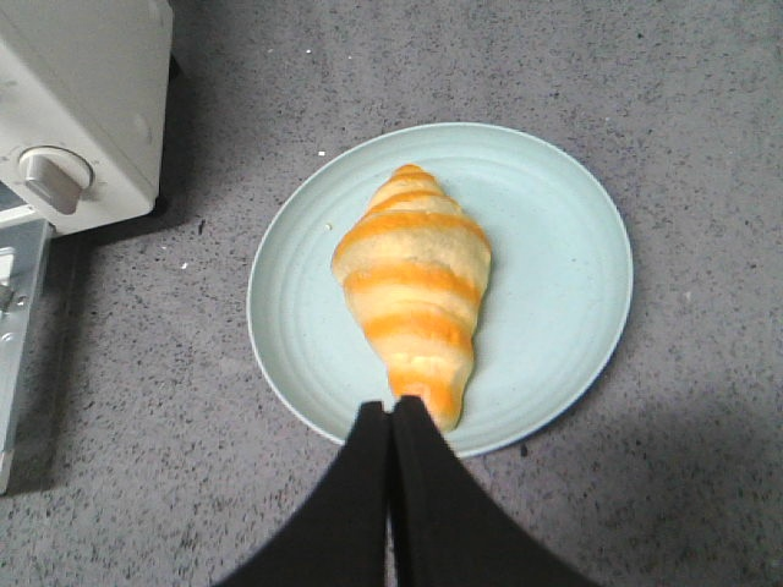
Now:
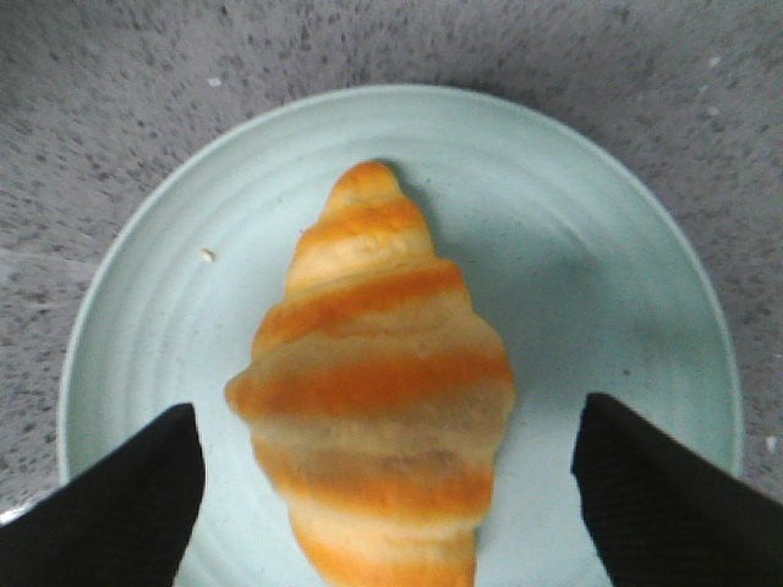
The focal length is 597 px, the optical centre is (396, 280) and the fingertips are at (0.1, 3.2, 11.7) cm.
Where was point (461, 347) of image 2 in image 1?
[448, 214]
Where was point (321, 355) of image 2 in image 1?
[374, 216]
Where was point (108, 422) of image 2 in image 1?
[271, 302]
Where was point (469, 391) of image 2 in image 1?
[451, 230]
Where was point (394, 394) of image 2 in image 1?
[409, 224]
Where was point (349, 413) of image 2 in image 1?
[385, 232]
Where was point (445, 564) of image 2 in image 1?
[442, 316]
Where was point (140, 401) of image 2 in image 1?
[288, 295]
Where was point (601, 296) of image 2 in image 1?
[554, 223]
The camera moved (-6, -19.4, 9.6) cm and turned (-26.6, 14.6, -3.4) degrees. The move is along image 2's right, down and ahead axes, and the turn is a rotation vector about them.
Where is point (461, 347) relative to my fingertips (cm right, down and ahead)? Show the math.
Match in image 1: (448, 214)
Lens distortion: small
Corrected for the turn = (448, 214) rotated by (26.6, -14.6, 3.4) degrees = (301, -111)
Parallax in y = -111 − 347 = -458 px
Pixels from centre = -111 − 280 = -391 px
Depth = (focal length × move down − pixels from centre × move ahead) / parallax = (597 × (-19.4) − (-391) × 9.6) / (-458) = (-11581.8 − (-3753.6)) / (-458) = -7828.2 / (-458) = 17.1 cm
Right of the camera = (x − centre x) × depth / focal length = (461 − 396) × 17.1 / 597 = 1.9 cm
Down from the camera = (y − centre y) × depth / focal length = (347 − 280) × 17.1 / 597 = 1.9 cm
Offset = (right, down, depth) − fingertips = (1.9, 1.9, 17.1) − (0.1, 3.2, 11.7) = (1.8, -1.3, 5.4) cm
Would the fingertips close on that exact spot? no
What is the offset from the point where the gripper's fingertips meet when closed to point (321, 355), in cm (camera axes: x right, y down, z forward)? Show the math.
Match in image 1: (374, 216)
Lens distortion: small
Corrected for the turn = (374, 216) rotated by (26.6, -14.6, 3.4) degrees = (209, -124)
Parallax in y = -124 − 355 = -479 px
Pixels from centre = -124 − 280 = -404 px
Depth = (focal length × move down − pixels from centre × move ahead) / parallax = (597 × (-19.4) − (-404) × 9.6) / (-479) = (-11581.8 − (-3878.4)) / (-479) = -7703.4 / (-479) = 16.1 cm
Right of the camera = (x − centre x) × depth / focal length = (321 − 396) × 16.1 / 597 = -2.0 cm
Down from the camera = (y − centre y) × depth / focal length = (355 − 280) × 16.1 / 597 = 2.0 cm
Offset = (right, down, depth) − fingertips = (-2.0, 2.0, 16.1) − (0.1, 3.2, 11.7) = (-2.1, -1.2, 4.4) cm
Would the fingertips close on that exact spot? no
